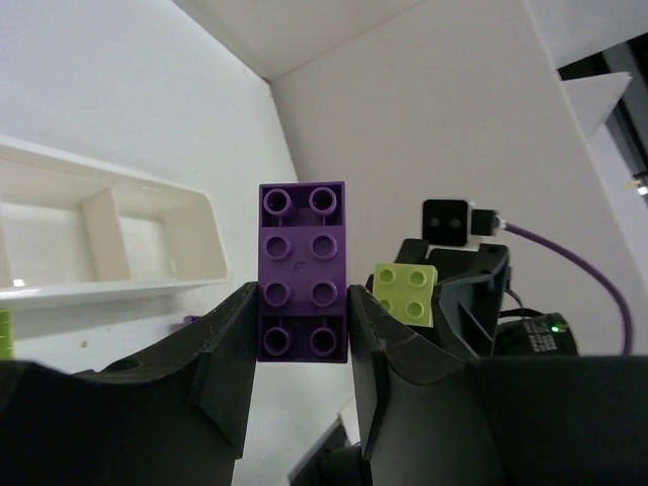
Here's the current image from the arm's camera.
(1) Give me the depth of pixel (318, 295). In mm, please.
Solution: 136 millimeters
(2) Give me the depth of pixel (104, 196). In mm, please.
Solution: 317 millimeters
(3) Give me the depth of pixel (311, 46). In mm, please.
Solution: 844 millimeters
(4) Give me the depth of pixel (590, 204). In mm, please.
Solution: 702 millimeters
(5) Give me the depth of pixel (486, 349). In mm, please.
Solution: 257 millimeters
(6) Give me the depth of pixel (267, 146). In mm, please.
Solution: 760 millimeters
